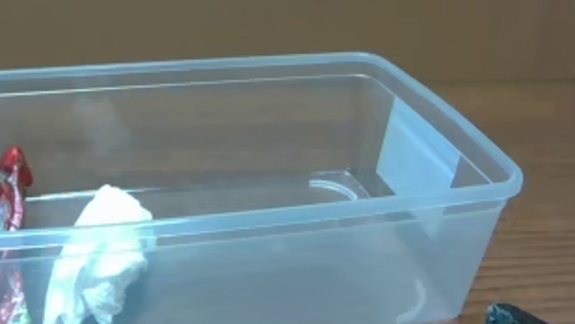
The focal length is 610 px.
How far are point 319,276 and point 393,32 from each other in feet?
1.338

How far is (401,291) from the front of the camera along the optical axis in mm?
346

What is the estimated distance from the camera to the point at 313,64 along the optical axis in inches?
17.68

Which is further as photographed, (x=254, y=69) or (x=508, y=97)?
(x=508, y=97)

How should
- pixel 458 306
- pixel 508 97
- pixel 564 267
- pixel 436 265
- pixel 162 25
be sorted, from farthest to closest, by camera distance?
pixel 508 97 > pixel 162 25 > pixel 564 267 > pixel 458 306 > pixel 436 265

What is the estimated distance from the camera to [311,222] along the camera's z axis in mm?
289

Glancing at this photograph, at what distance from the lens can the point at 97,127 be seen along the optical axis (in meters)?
0.420

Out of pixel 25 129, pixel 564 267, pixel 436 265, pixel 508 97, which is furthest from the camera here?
pixel 508 97

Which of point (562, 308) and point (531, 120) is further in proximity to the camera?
point (531, 120)

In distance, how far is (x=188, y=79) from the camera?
427mm

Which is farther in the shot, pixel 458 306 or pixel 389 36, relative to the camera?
pixel 389 36

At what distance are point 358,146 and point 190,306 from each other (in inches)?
8.74

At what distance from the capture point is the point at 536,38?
0.710 metres

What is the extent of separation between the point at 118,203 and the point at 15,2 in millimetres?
290

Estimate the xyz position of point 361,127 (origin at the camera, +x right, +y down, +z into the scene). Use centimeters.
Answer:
(5.4, -2.7, 47.5)

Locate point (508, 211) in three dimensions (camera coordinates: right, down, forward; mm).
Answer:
(162, 35, 489)

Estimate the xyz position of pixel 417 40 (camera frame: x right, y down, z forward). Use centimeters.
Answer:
(13.7, -13.3, 67.5)

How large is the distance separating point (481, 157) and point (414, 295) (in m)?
0.084

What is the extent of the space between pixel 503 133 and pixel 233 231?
1.307 feet

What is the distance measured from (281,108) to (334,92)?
0.134ft

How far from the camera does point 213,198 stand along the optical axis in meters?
0.458

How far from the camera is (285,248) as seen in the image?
11.77 inches

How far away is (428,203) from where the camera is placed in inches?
12.28
